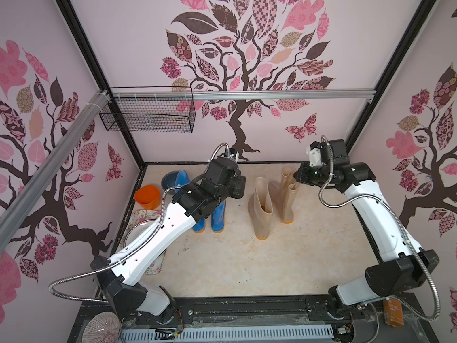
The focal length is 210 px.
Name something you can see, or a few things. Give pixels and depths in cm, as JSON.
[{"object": "black wire basket", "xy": [164, 115], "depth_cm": 81.6}]
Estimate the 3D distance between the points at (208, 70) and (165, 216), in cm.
69.1
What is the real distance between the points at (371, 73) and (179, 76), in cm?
82.7
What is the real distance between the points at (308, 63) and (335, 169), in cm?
56.0
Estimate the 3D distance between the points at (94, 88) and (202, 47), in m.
0.477
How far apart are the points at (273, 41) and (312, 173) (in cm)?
53.8
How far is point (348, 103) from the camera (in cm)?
101.6
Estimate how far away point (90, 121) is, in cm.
77.9
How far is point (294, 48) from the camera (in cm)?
82.0
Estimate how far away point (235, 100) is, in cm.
99.4
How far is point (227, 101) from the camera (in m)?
0.993
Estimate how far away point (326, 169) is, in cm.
60.8
